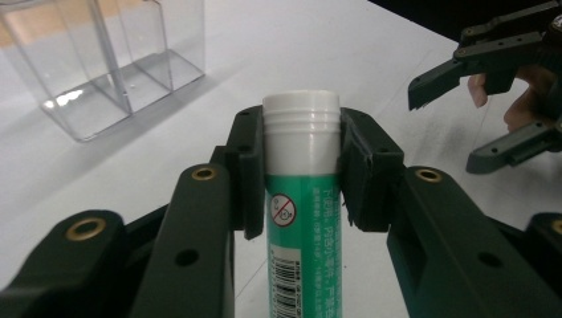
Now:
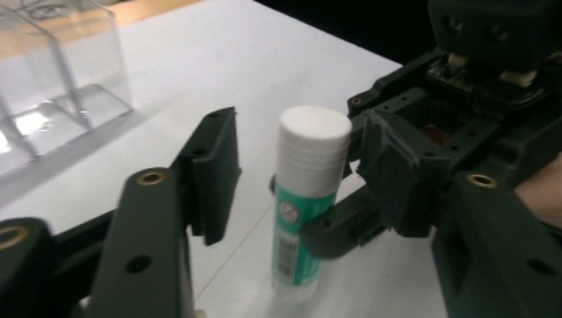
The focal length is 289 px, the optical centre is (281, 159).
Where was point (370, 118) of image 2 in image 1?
moved
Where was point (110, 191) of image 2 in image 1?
[193, 148]
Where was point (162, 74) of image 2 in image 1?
[226, 42]
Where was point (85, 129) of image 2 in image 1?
[167, 90]
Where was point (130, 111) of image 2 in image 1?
[202, 76]
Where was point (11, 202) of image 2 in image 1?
[116, 150]
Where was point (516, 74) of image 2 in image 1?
out of view
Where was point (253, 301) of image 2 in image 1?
hidden
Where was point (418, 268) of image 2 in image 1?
hidden
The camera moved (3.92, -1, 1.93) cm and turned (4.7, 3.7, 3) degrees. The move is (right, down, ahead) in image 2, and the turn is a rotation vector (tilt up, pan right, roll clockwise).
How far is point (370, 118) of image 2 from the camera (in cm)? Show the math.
In image 1: it moved, so can't triangulate
Depth by eye ≈ 10.5 cm
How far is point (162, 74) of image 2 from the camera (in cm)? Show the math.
In image 1: (226, 42)
Lens distortion: small
Without the rotation = (226, 42) rotated by (-4.7, -3.7, -3) degrees = (203, 71)
Shift in x = 203 - 162 = 41 px
Pixels from centre = 203 - 281 = -78 px
Depth = (focal length × move right - pixels from centre × move ahead) / shift = (289 × 3.92 - (-78) × 1.93) / 41 = (1132.88 - (-150.54)) / 41 = 1283.42 / 41 = 31.3 cm
